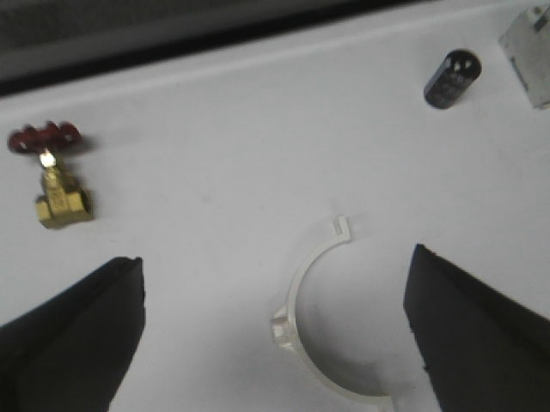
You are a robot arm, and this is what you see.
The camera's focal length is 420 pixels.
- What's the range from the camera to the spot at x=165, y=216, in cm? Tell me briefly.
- The distance between the lens and the spot at x=165, y=216 is 33.9 cm.
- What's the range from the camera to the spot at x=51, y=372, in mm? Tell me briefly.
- The spot at x=51, y=372 appears at a camera distance of 69 mm.
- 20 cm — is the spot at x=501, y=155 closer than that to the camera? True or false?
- false
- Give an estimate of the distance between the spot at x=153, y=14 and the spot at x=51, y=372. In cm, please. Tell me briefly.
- The real-world distance between the spot at x=153, y=14 and the spot at x=51, y=372 is approximately 30.8 cm.
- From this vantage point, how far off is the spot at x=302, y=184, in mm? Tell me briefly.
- The distance between the lens and the spot at x=302, y=184 is 351 mm.
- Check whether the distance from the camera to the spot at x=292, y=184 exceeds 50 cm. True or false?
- false
